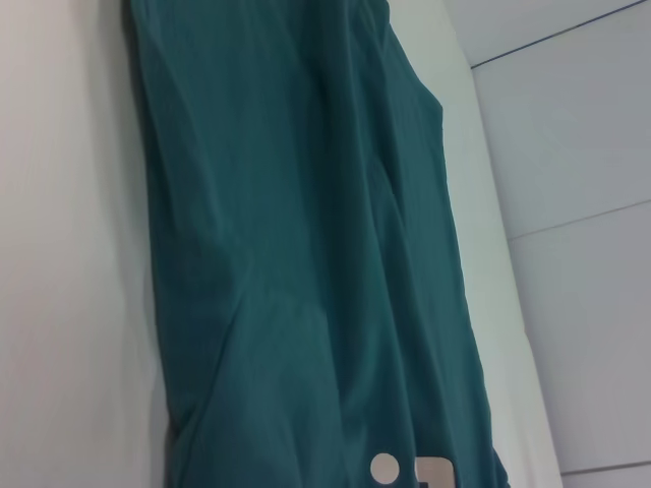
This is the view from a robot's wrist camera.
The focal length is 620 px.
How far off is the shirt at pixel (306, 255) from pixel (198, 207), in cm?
It's about 10.8 cm.

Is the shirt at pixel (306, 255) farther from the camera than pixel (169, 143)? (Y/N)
Y

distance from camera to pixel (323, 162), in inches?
13.3 in.

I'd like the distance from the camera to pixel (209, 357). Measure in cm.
It's roughly 18.7 cm from the lens.

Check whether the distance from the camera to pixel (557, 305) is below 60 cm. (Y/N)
N

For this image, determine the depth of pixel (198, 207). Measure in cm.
Somewhere near 19.9 cm.

